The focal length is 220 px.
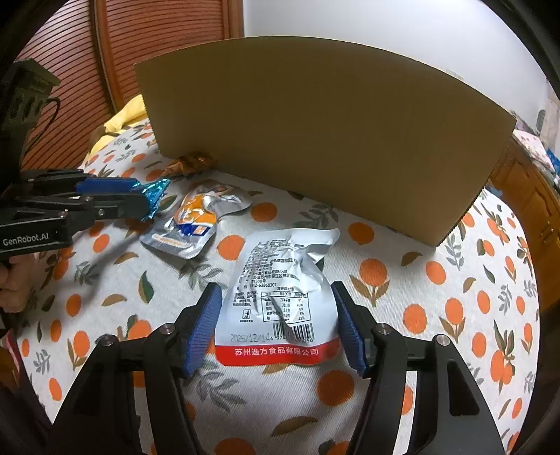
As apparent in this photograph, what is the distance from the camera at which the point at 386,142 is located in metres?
0.105

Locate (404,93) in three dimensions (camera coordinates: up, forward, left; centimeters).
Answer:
(7.0, 7.7, -6.6)

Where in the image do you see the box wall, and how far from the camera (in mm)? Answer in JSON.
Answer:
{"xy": [322, 133], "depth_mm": 122}

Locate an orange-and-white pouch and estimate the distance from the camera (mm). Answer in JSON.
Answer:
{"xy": [196, 221], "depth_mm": 142}

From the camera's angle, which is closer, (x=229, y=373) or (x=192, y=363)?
(x=192, y=363)

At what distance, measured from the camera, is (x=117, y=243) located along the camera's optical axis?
147 mm

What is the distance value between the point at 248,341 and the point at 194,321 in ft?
0.107

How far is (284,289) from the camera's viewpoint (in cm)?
10.6

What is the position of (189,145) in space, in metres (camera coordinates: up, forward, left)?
(0.084, 0.188, 0.083)

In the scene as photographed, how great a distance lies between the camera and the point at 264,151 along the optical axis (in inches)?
6.08

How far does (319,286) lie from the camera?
0.357 ft

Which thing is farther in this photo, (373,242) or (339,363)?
(373,242)

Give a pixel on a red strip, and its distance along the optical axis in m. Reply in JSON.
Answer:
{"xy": [275, 353], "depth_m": 0.098}

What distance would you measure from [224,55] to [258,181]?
11.0cm

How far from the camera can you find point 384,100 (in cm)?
8.6

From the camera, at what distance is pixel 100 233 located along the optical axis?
0.502ft

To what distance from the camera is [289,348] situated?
3.85 inches

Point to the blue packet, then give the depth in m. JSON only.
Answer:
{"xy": [154, 191], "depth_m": 0.139}

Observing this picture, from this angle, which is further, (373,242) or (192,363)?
(373,242)

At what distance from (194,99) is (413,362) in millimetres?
212

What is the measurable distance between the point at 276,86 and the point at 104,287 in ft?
0.603
